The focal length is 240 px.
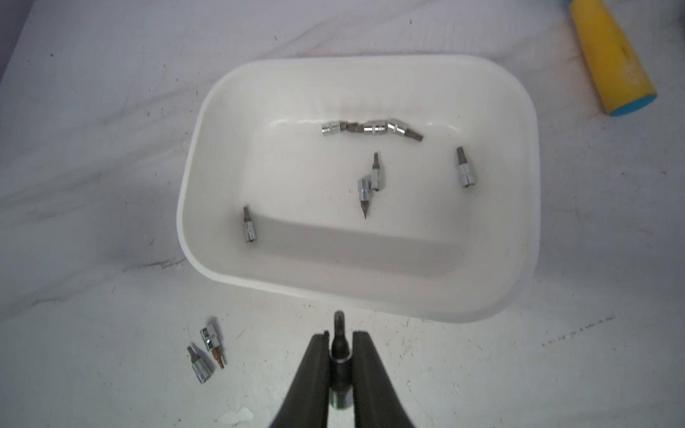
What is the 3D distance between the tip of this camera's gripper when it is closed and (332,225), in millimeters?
136

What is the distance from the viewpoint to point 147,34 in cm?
32.2

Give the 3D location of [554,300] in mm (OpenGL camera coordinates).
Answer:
(168, -67, -186)

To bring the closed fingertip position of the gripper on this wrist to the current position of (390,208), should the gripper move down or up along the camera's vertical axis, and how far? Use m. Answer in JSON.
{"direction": "up", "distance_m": 0.051}

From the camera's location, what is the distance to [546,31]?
0.223 m

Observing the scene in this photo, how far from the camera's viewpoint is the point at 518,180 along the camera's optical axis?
0.155 m

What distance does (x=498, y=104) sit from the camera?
0.170 m

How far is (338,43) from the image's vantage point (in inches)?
10.35

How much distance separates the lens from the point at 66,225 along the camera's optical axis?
0.291m

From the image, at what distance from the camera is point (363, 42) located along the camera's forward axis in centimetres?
25.7

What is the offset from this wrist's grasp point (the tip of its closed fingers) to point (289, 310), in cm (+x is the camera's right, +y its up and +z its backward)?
(-4.6, -3.7, -12.8)

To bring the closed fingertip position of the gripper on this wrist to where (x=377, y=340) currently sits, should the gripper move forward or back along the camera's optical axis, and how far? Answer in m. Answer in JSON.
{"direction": "forward", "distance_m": 0.110}

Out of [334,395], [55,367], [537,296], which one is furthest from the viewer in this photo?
[55,367]

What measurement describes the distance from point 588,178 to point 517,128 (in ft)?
0.323

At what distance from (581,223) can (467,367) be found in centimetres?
14.0

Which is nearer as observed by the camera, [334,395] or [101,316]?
[334,395]

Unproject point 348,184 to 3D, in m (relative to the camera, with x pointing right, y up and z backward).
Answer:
(0.010, 0.022, -0.229)

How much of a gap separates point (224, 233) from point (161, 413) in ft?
0.569

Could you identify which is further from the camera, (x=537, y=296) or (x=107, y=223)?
(x=107, y=223)

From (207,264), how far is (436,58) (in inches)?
8.51

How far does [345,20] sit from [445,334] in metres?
0.310

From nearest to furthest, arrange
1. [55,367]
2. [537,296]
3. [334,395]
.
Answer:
1. [334,395]
2. [537,296]
3. [55,367]

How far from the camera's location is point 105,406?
241 millimetres

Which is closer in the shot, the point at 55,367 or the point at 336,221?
the point at 336,221

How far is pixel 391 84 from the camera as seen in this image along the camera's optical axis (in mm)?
195

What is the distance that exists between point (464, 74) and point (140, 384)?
38.7cm

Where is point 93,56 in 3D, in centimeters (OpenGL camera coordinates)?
(-34.3, 19.9, -33.5)
